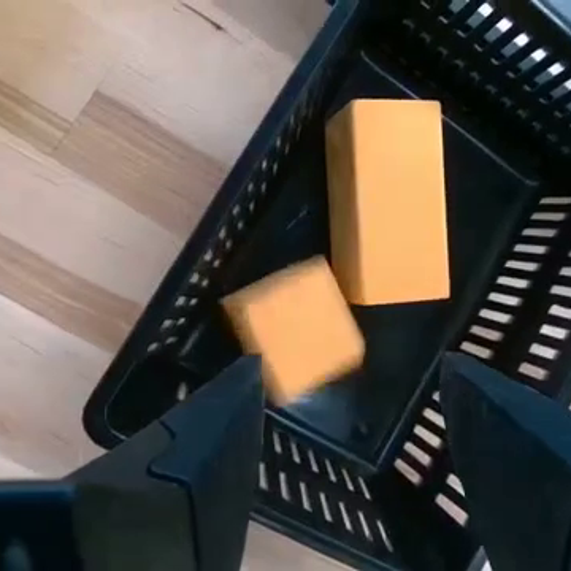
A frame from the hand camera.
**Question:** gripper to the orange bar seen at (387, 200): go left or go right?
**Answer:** right

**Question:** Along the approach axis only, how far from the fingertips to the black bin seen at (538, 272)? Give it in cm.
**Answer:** 7.1 centimeters

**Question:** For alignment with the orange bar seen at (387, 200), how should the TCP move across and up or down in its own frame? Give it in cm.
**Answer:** right: 1.3 centimeters, up: 2.6 centimeters

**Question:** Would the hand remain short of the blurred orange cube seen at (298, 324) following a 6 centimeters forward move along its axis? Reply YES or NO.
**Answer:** NO

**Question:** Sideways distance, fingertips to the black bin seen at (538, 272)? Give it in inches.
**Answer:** right: 2.7 inches

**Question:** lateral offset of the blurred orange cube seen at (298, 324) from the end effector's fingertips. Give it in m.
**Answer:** left: 0.014 meters

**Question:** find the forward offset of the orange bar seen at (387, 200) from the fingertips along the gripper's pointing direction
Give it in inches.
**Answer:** 2.2 inches

